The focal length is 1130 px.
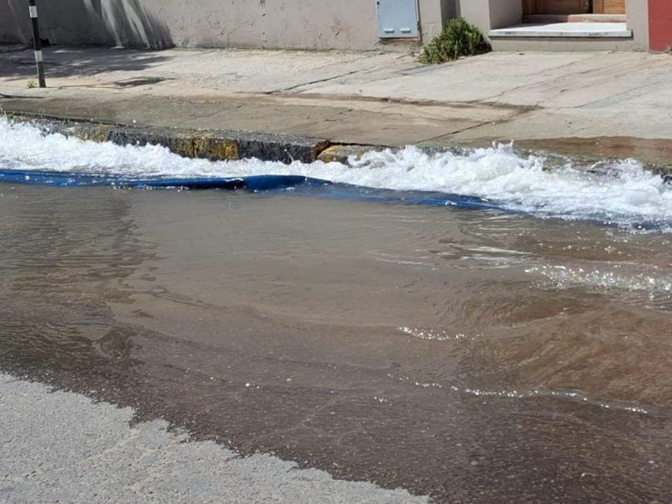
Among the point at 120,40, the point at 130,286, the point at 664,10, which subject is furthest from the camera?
the point at 120,40

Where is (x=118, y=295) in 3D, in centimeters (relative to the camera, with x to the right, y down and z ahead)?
(-123, 24, 634)

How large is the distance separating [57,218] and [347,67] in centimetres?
583

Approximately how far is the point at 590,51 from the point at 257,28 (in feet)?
16.4

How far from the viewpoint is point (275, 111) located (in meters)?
10.8

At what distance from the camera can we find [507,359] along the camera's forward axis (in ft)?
16.5

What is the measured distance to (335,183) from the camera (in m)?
8.61

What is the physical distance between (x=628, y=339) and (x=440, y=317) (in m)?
0.94

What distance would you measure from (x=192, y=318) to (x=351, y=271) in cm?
106

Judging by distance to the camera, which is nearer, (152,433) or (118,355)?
(152,433)

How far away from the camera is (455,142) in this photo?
8.79m

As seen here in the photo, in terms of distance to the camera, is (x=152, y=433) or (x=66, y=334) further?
(x=66, y=334)

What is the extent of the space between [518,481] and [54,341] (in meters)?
2.70

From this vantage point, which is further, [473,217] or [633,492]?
[473,217]

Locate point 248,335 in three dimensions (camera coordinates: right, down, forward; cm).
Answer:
(-43, 41, 557)

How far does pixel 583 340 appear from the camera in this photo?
17.0 ft

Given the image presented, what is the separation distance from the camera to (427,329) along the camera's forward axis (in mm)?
5487

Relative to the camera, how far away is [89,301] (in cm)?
625

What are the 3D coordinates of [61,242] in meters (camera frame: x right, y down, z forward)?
(-1.86, -0.07, 7.63)

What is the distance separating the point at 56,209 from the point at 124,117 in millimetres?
2759

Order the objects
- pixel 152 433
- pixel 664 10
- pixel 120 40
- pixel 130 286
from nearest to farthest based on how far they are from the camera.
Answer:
pixel 152 433 < pixel 130 286 < pixel 664 10 < pixel 120 40

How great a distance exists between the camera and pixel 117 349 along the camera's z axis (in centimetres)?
551

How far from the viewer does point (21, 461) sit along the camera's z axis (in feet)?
14.4
